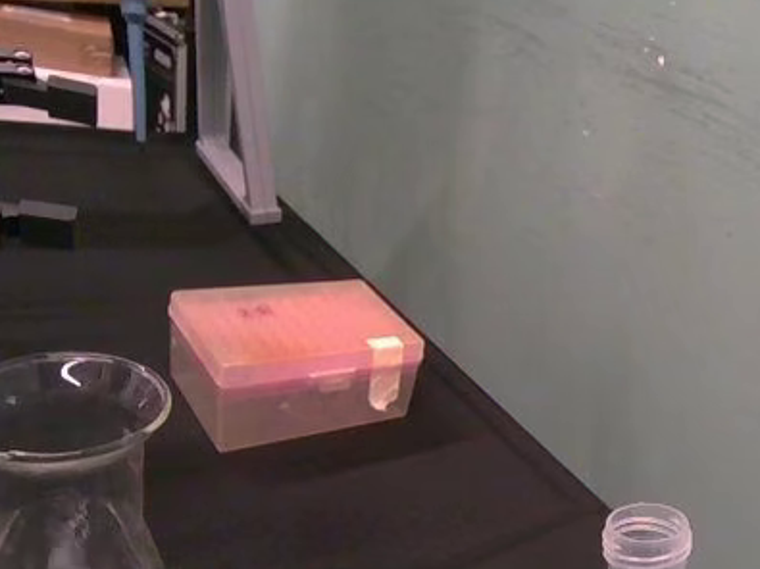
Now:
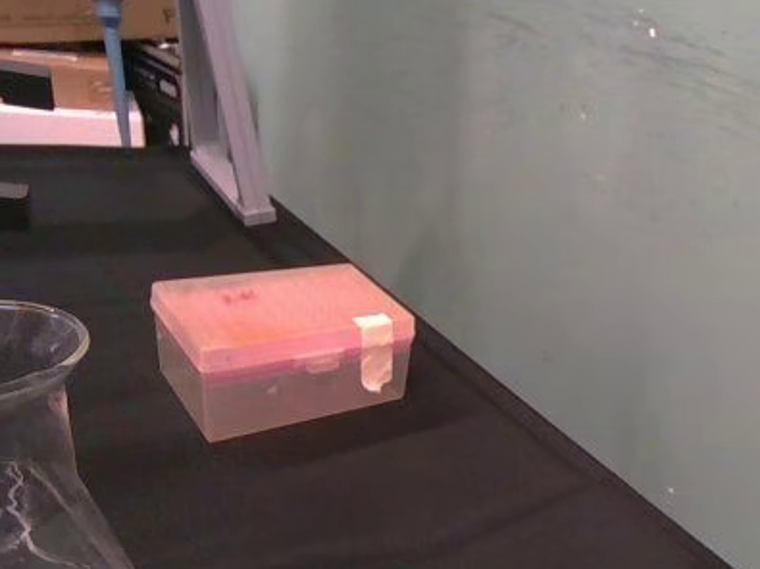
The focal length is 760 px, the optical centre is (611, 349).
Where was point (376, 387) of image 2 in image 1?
[382, 405]
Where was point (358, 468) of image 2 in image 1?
[363, 486]
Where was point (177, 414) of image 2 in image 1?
[188, 421]
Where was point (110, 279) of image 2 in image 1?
[119, 275]
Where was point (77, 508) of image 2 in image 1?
[141, 547]
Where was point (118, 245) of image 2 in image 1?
[126, 238]
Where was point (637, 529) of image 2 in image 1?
hidden
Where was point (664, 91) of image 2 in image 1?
[668, 119]
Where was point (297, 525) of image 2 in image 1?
[305, 542]
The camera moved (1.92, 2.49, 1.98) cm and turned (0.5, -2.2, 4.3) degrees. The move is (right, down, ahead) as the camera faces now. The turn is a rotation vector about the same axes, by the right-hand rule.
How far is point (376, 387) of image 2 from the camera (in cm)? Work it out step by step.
In image 1: (382, 405)
Lens distortion: small
Without the rotation = (382, 405) rotated by (-0.5, 2.2, -4.3) degrees = (418, 427)
Shift in x = 418 - 376 = 42 px
Pixels from centre = 418 - 611 = -193 px
Depth = (focal length × move right - pixels from centre × move ahead) / shift = (760 × 1.92 - (-193) × 1.98) / 42 = (1459.2 - (-382.14)) / 42 = 1841.34 / 42 = 43.8 cm
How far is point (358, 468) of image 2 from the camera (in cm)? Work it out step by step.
In image 1: (363, 486)
Lens distortion: small
Without the rotation = (363, 486) rotated by (-0.5, 2.2, -4.3) degrees = (406, 508)
Shift in x = 406 - 358 = 48 px
Pixels from centre = 406 - 611 = -205 px
Depth = (focal length × move right - pixels from centre × move ahead) / shift = (760 × 1.92 - (-205) × 1.98) / 48 = (1459.2 - (-405.9)) / 48 = 1865.1 / 48 = 38.9 cm
